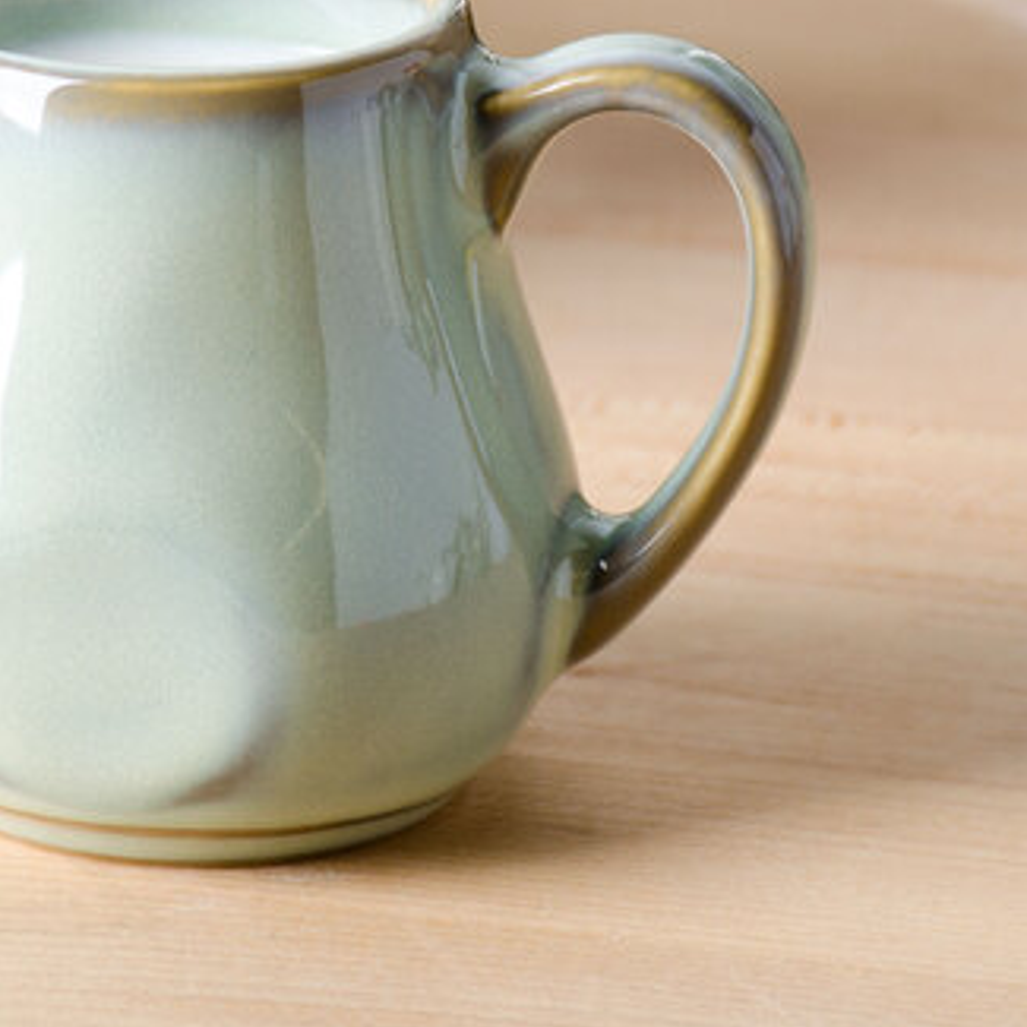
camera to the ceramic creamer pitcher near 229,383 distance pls ~17.2 inches
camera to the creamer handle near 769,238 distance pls ~17.7 inches
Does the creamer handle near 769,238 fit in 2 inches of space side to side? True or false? True
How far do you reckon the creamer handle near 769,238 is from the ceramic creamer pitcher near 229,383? ~2.0 inches
